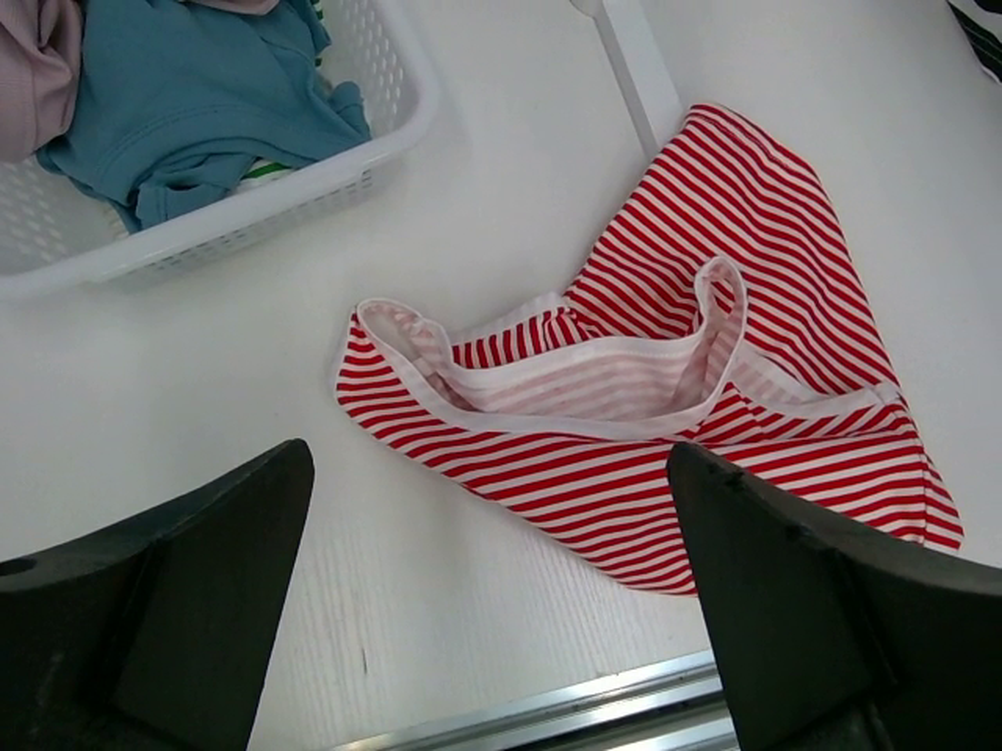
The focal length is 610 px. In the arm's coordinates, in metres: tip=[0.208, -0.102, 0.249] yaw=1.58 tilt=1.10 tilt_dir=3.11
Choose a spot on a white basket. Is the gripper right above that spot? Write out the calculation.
White basket: pixel (60, 235)
Where the gripper would land: (466, 501)
Error right in the picture ≈ -0.249 m
Error up in the picture ≈ 0.152 m
Picture right, in the arm's axes = (cos(yaw), sin(yaw)) = (cos(1.58), sin(1.58)) = (-0.009, 1.000)
Picture up, in the arm's axes = (-sin(yaw), cos(yaw)) = (-1.000, -0.009)
Move = error right × picture right + error up × picture up = -0.249 × (-0.009, 1.000) + 0.152 × (-1.000, -0.009) = (-0.150, -0.250) m
New position = tip + move = (0.208, -0.102) + (-0.150, -0.250) = (0.058, -0.352) m
Length of the move = √((-0.150)² + (-0.250)²) = 0.292 m
Lined up (within 0.02 m)? 0.292 ≥ 0.02, so no
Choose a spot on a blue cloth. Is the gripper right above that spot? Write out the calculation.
Blue cloth: pixel (196, 93)
Where the gripper would land: (466, 501)
Error right in the picture ≈ -0.156 m
Error up in the picture ≈ 0.215 m
Picture right, in the arm's axes = (cos(yaw), sin(yaw)) = (cos(1.58), sin(1.58)) = (-0.009, 1.000)
Picture up, in the arm's axes = (-sin(yaw), cos(yaw)) = (-1.000, -0.009)
Move = error right × picture right + error up × picture up = -0.156 × (-0.009, 1.000) + 0.215 × (-1.000, -0.009) = (-0.214, -0.158) m
New position = tip + move = (0.208, -0.102) + (-0.214, -0.158) = (-0.006, -0.260) m
Length of the move = √((-0.214)² + (-0.158)²) = 0.266 m
Lined up (within 0.02 m)? 0.266 ≥ 0.02, so no
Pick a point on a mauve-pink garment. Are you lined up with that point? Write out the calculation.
Mauve-pink garment: pixel (39, 30)
Where the gripper would land: (466, 501)
Error right in the picture ≈ -0.228 m
Error up in the picture ≈ 0.231 m
Picture right, in the arm's axes = (cos(yaw), sin(yaw)) = (cos(1.58), sin(1.58)) = (-0.009, 1.000)
Picture up, in the arm's axes = (-sin(yaw), cos(yaw)) = (-1.000, -0.009)
Move = error right × picture right + error up × picture up = -0.228 × (-0.009, 1.000) + 0.231 × (-1.000, -0.009) = (-0.229, -0.230) m
New position = tip + move = (0.208, -0.102) + (-0.229, -0.230) = (-0.021, -0.332) m
Length of the move = √((-0.229)² + (-0.230)²) = 0.325 m
Lined up (within 0.02 m)? 0.325 ≥ 0.02, so no
